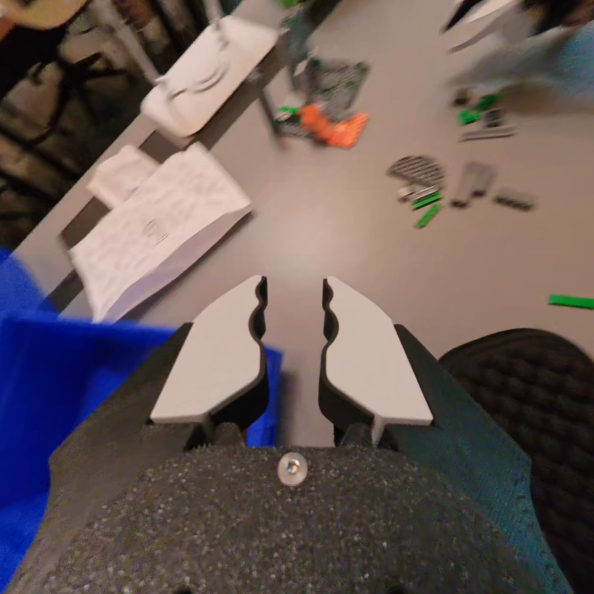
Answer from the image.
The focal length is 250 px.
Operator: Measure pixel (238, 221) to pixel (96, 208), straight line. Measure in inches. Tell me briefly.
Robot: Just about 11 in.
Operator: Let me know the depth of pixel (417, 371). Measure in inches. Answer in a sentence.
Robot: That's 3 in.
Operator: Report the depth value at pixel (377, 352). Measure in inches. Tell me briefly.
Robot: Looks like 3 in.
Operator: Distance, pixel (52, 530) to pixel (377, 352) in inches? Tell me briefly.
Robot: roughly 3 in
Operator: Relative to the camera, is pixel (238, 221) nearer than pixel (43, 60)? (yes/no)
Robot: Yes.
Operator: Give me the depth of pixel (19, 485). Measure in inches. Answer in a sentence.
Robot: Pixel (19, 485) sits about 11 in away.
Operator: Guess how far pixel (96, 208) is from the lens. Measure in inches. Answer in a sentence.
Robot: That's 17 in.
